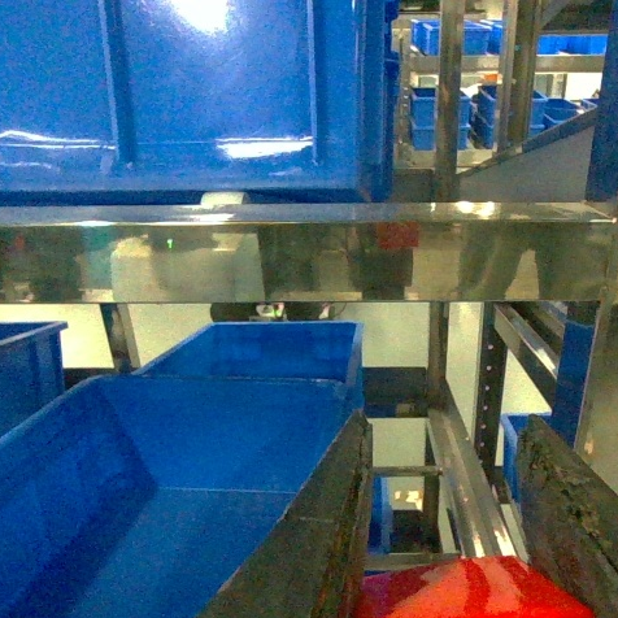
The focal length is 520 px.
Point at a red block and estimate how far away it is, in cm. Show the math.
Location: (471, 595)
Edge pixels: (361, 589), (562, 589)
Size in the image = 562 - 361 = 201 px
True size ≈ 2.9 cm
Distance from the camera = focal length · true size / size in the image = 520 · 2.9 / 201 = 7.5 cm
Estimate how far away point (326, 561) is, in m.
0.064
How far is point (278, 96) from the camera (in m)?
0.264
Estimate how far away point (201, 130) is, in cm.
27.0
